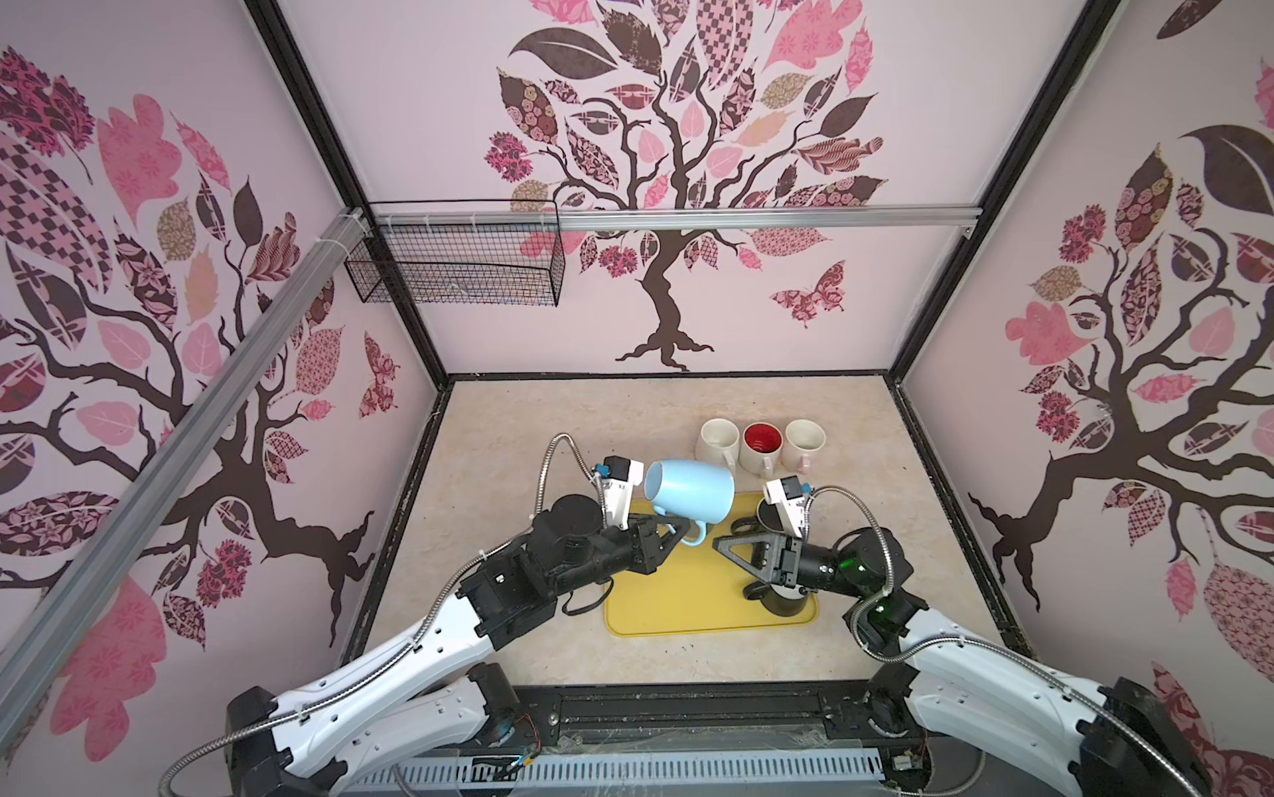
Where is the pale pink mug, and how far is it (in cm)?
(805, 439), 101.5 cm
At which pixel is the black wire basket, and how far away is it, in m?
(422, 248), 0.961 m
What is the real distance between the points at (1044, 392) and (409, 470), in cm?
127.6
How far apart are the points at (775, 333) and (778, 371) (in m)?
0.120
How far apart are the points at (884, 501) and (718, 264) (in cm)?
62.0
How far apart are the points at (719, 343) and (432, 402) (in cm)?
75.4
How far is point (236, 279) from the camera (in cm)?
65.8
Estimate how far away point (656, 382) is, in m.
1.235
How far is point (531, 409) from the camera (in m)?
1.173
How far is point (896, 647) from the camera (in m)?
0.587
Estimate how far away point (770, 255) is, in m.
1.049
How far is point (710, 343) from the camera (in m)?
1.228
